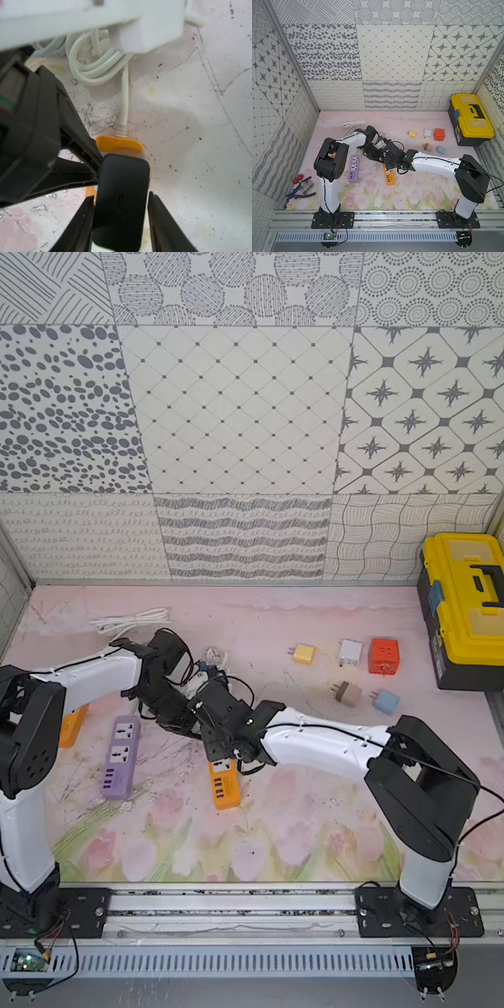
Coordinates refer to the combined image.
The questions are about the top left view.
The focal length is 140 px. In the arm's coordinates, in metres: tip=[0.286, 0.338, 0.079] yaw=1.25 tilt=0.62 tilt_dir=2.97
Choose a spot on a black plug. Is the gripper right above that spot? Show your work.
Black plug: pixel (120, 201)
Going straight down, the gripper lands at: (120, 204)
Gap right in the image ≈ 0.001 m
Gap up in the image ≈ 0.007 m
Image right, in the arm's axes = (cos(yaw), sin(yaw)) = (cos(1.25), sin(1.25)) = (0.315, 0.949)
Image up, in the arm's axes = (-sin(yaw), cos(yaw)) = (-0.949, 0.315)
Move = gap right × image right + gap up × image up = 0.001 × (0.315, 0.949) + 0.007 × (-0.949, 0.315) = (-0.006, 0.003) m
New position = tip + move = (0.286, 0.338) + (-0.006, 0.003) = (0.280, 0.341) m
Length of the move = √((-0.006)² + 0.003²) = 0.007 m
Lined up (within 0.02 m)? 0.007 < 0.02, so yes
